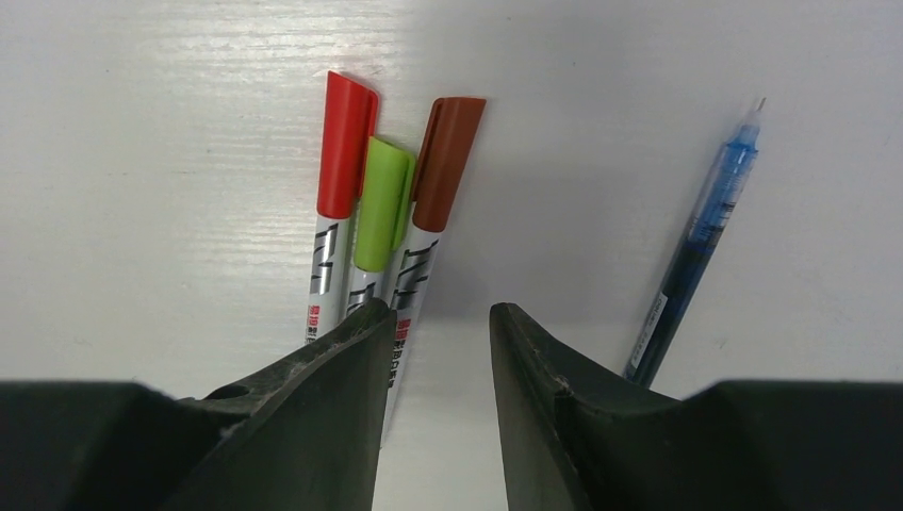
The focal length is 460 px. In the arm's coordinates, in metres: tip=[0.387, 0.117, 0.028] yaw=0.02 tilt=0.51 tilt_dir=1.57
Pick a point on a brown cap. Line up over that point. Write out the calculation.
Brown cap: at (445, 160)
Where the gripper would land: (440, 292)
Error right in the image ~ 0.002 m
Error up in the image ~ 0.048 m
Image right, in the arm's axes = (cos(yaw), sin(yaw)) = (cos(0.02), sin(0.02)) = (1.000, 0.020)
Image up, in the arm's axes = (-sin(yaw), cos(yaw)) = (-0.020, 1.000)
Move = error right * image right + error up * image up = 0.002 * (1.000, 0.020) + 0.048 * (-0.020, 1.000) = (0.001, 0.048) m
Target = tip + move = (0.387, 0.117) + (0.001, 0.048) = (0.388, 0.165) m
Length of the move = sqrt(0.001**2 + 0.048**2) = 0.048 m
Lined up before moving (within 0.02 m)? 0.048 >= 0.02, so no
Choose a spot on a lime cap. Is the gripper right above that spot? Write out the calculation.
Lime cap: at (381, 203)
Where the gripper would land: (440, 292)
Error right in the image ~ -0.017 m
Error up in the image ~ 0.034 m
Image right, in the arm's axes = (cos(yaw), sin(yaw)) = (cos(0.02), sin(0.02)) = (1.000, 0.020)
Image up, in the arm's axes = (-sin(yaw), cos(yaw)) = (-0.020, 1.000)
Move = error right * image right + error up * image up = -0.017 * (1.000, 0.020) + 0.034 * (-0.020, 1.000) = (-0.018, 0.034) m
Target = tip + move = (0.387, 0.117) + (-0.018, 0.034) = (0.369, 0.151) m
Length of the move = sqrt((-0.018)**2 + 0.034**2) = 0.038 m
Lined up (within 0.02 m)? 0.038 >= 0.02, so no
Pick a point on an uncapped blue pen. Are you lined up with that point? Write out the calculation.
Uncapped blue pen: at (698, 245)
Where the gripper would land: (440, 292)
Error right in the image ~ 0.084 m
Error up in the image ~ 0.020 m
Image right, in the arm's axes = (cos(yaw), sin(yaw)) = (cos(0.02), sin(0.02)) = (1.000, 0.020)
Image up, in the arm's axes = (-sin(yaw), cos(yaw)) = (-0.020, 1.000)
Move = error right * image right + error up * image up = 0.084 * (1.000, 0.020) + 0.020 * (-0.020, 1.000) = (0.084, 0.022) m
Target = tip + move = (0.387, 0.117) + (0.084, 0.022) = (0.471, 0.139) m
Length of the move = sqrt(0.084**2 + 0.022**2) = 0.087 m
Lined up (within 0.02 m)? 0.087 >= 0.02, so no
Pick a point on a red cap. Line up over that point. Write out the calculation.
Red cap: at (345, 144)
Where the gripper would land: (440, 292)
Error right in the image ~ -0.027 m
Error up in the image ~ 0.053 m
Image right, in the arm's axes = (cos(yaw), sin(yaw)) = (cos(0.02), sin(0.02)) = (1.000, 0.020)
Image up, in the arm's axes = (-sin(yaw), cos(yaw)) = (-0.020, 1.000)
Move = error right * image right + error up * image up = -0.027 * (1.000, 0.020) + 0.053 * (-0.020, 1.000) = (-0.028, 0.052) m
Target = tip + move = (0.387, 0.117) + (-0.028, 0.052) = (0.359, 0.169) m
Length of the move = sqrt((-0.028)**2 + 0.052**2) = 0.059 m
Lined up before moving (within 0.02 m)? 0.059 >= 0.02, so no
